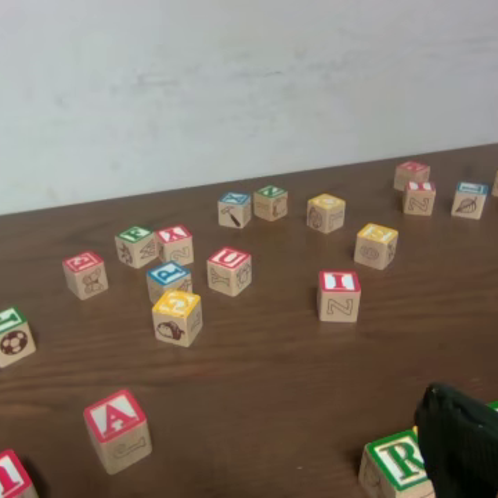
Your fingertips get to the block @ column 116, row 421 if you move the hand 4.7cm to the left, 13.2cm down and 11.9cm forward.
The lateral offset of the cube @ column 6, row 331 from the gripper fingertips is 14.7cm to the left.
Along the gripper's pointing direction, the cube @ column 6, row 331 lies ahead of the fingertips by 20.8cm.
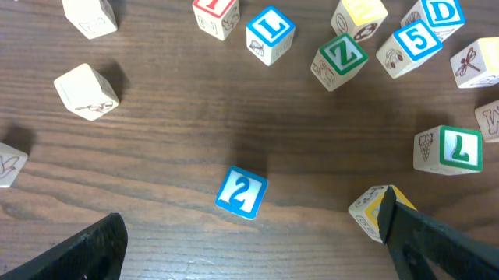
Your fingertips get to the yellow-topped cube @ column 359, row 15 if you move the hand 9.3cm to the right, 7.8cm up and 16.3cm forward.
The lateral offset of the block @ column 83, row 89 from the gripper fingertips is 12.8cm to the left.
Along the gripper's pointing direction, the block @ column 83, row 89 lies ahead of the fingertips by 12.1cm.
